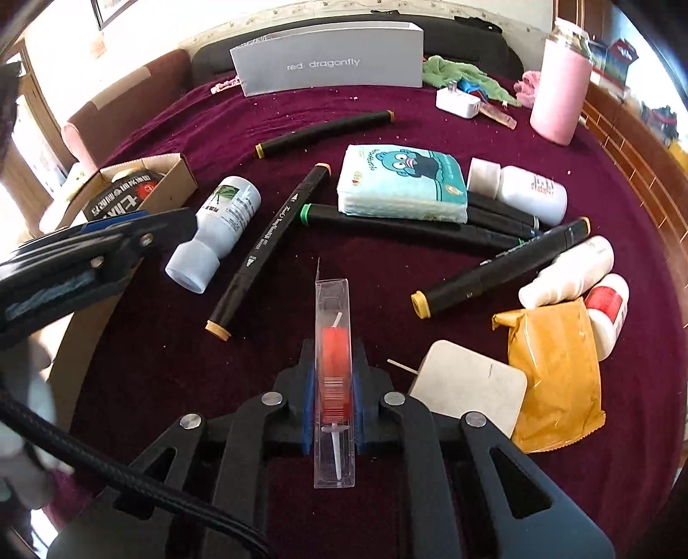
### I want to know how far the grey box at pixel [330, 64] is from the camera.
11.0 inches

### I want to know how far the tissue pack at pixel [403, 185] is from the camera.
5.3 inches

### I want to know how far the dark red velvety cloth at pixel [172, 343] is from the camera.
5.4 inches

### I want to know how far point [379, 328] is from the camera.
5.1 inches

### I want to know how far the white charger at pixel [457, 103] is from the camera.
9.0 inches

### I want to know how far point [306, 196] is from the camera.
6.7 inches

